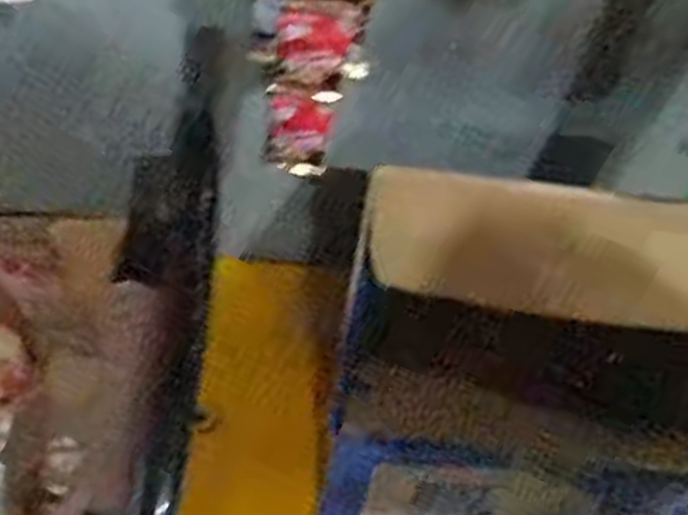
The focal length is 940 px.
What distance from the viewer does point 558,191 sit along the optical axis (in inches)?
33.51

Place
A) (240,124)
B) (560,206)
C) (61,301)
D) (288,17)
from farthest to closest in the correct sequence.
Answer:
(61,301), (240,124), (560,206), (288,17)

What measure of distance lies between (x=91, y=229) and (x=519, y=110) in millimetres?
530

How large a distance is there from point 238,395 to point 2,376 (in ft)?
1.344

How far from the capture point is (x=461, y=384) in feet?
2.607

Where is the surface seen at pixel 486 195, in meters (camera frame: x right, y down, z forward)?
(0.127, -0.055, 0.856)

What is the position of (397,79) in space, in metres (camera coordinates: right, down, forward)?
(0.053, -0.177, 0.959)

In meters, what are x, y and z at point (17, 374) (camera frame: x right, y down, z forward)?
(-0.482, 0.173, 1.365)

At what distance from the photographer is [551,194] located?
33.57 inches

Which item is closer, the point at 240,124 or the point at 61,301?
the point at 240,124

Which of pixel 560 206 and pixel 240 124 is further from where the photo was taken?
pixel 240 124

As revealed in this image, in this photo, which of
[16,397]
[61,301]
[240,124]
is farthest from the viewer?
[16,397]

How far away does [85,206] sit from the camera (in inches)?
43.44

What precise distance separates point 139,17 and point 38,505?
2.864 feet

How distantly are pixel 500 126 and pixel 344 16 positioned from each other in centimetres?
39.8

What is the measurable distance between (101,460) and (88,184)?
59.3 cm

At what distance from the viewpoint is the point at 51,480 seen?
4.758ft

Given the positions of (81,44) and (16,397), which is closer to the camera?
(81,44)

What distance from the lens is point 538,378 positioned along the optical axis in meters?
0.786

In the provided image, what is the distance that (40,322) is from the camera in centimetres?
128.8

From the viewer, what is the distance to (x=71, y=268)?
1212 mm

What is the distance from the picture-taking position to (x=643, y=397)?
2.535 ft

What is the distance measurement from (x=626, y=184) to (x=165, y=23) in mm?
508
